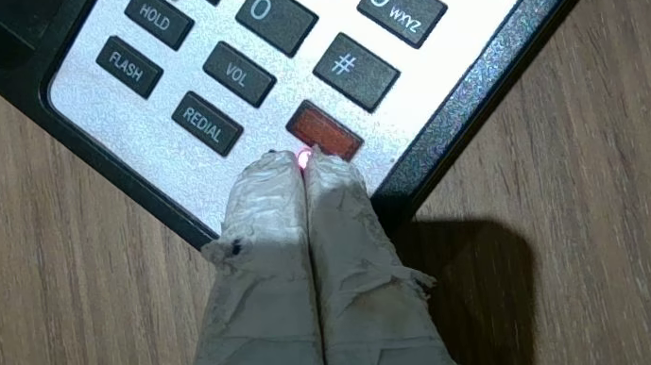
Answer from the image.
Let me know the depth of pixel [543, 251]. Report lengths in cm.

15.8

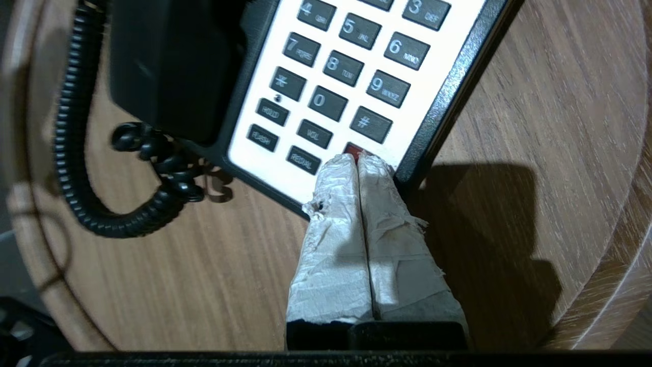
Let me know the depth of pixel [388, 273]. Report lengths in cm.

7.9

